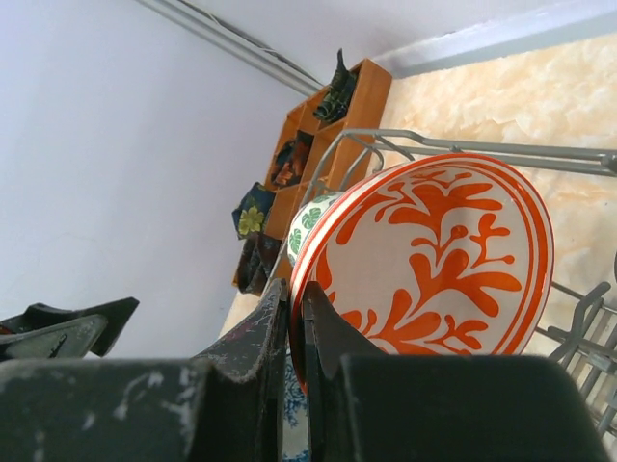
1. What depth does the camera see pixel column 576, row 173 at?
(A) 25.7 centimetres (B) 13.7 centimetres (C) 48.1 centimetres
(A)
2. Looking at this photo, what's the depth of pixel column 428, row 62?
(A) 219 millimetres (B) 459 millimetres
(B)
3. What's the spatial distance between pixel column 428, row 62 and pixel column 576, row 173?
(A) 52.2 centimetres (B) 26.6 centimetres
(B)
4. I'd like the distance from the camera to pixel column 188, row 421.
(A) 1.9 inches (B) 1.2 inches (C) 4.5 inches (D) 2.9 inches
(B)
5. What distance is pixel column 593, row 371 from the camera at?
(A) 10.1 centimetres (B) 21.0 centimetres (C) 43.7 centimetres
(B)
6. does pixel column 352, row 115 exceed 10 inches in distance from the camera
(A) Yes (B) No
(A)
